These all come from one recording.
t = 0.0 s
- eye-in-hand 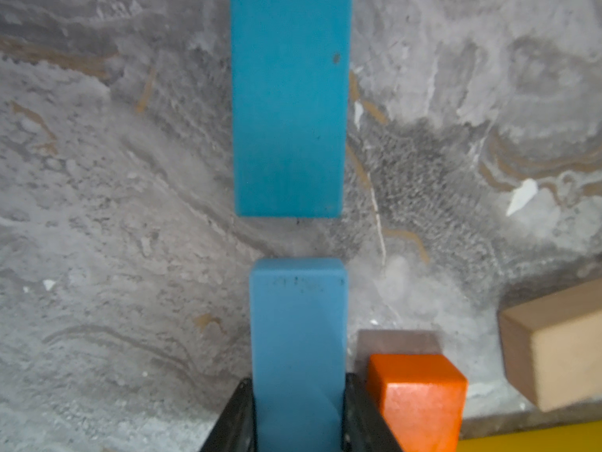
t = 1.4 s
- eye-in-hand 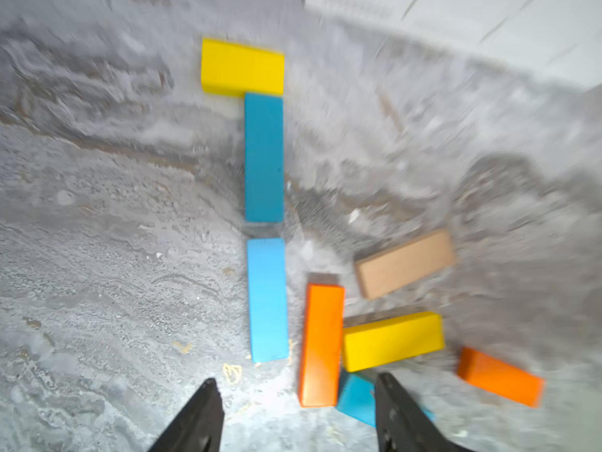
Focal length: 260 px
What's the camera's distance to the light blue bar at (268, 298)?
The camera is 195 millimeters from the light blue bar at (268, 298).

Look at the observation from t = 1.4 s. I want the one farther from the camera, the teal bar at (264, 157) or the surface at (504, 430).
The farther one is the surface at (504, 430).

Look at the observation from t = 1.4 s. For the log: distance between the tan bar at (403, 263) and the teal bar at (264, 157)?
Close to 138 millimeters.

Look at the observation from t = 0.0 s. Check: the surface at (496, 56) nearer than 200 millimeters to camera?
yes

